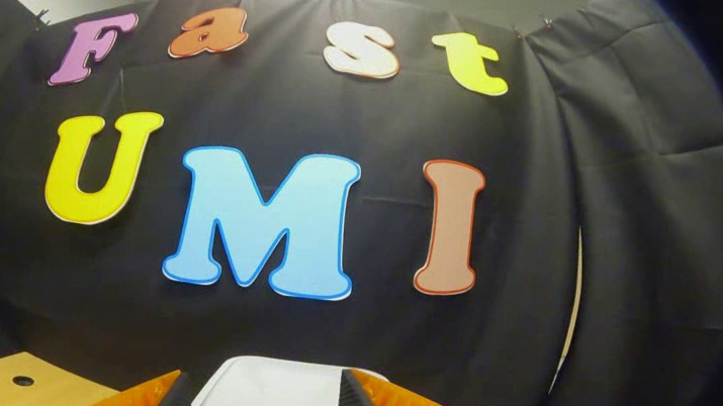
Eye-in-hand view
Prompt: Range to point x=98, y=223? Tell me briefly.
Response: Maybe 0.494 m.

Prompt: Which is nearer in depth, point x=114, y=24 or point x=30, y=298? Tell me briefly.
Response: Going with point x=30, y=298.

Prompt: What's the camera depth reading for point x=119, y=372? Tell me briefly.
Response: I'd estimate 0.454 m.

Prompt: From this vantage point, how far off is point x=106, y=96? Tell me briefly.
Response: The depth is 0.569 m.

